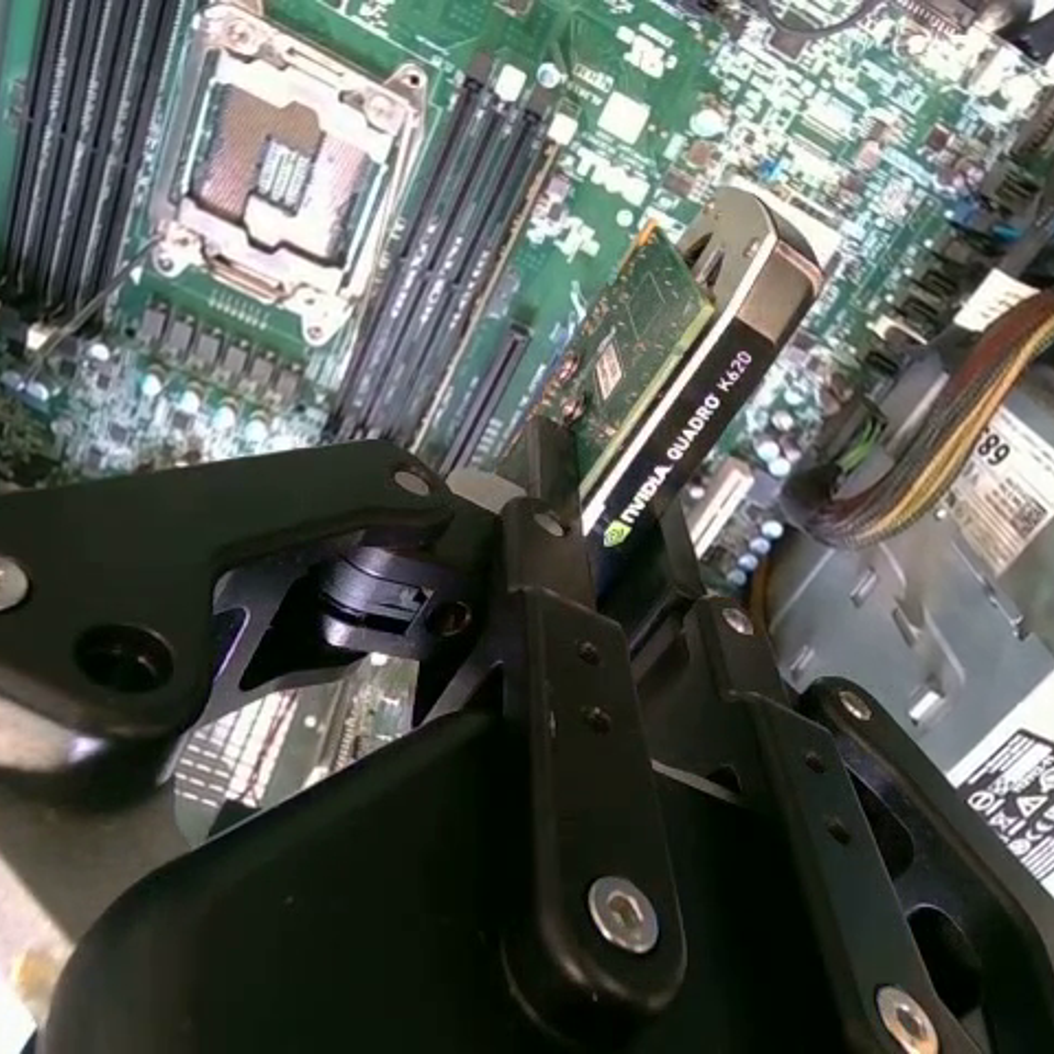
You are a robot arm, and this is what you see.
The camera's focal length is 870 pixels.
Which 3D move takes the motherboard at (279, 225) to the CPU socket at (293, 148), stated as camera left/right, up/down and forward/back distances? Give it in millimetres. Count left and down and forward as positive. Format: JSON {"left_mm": -8, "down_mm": -21, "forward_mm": -12}
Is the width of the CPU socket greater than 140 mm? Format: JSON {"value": false}
